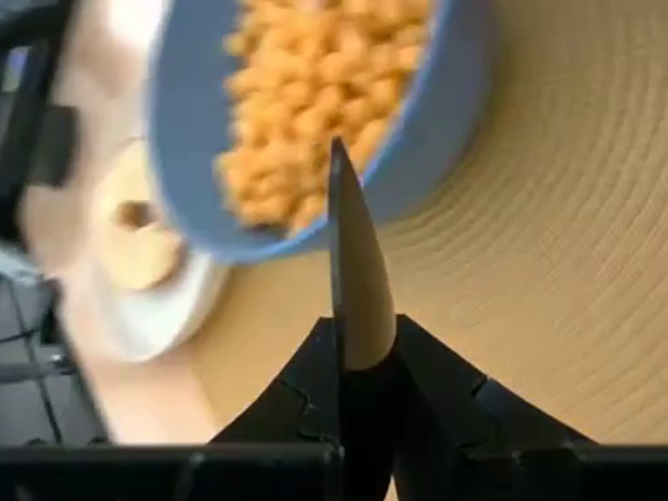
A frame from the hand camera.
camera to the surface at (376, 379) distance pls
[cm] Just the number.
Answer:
7.9
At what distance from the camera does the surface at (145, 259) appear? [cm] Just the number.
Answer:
33.5
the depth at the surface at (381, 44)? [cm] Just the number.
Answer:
18.6
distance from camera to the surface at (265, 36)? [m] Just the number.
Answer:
0.232
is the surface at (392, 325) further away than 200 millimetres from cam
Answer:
no
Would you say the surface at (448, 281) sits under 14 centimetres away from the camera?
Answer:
no
